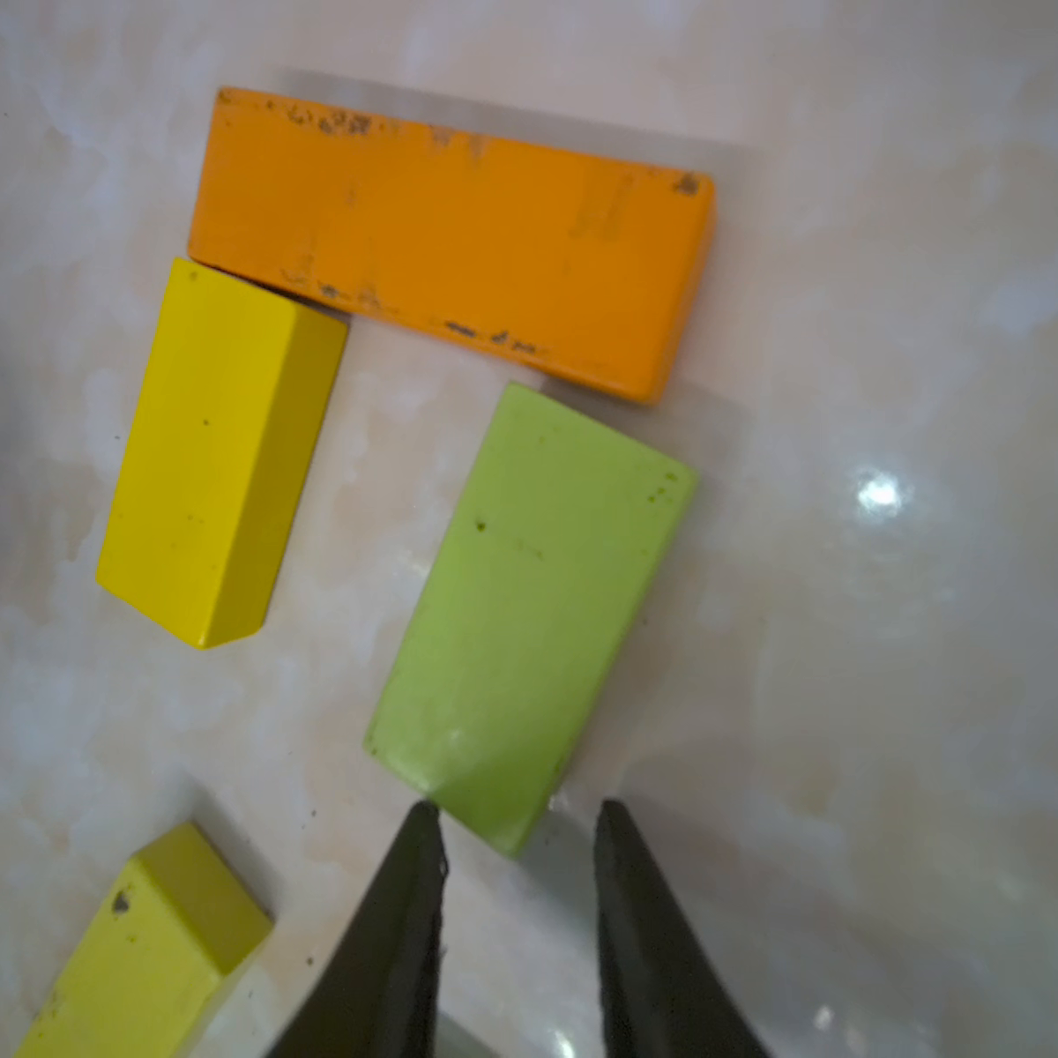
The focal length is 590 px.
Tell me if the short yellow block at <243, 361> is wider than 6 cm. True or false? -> false
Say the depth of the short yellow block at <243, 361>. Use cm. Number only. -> 10.1
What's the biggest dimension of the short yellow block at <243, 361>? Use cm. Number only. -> 5.9
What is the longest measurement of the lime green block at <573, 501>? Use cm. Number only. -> 5.9
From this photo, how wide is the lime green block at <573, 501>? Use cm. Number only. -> 3.0
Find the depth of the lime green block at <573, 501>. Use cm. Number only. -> 8.3
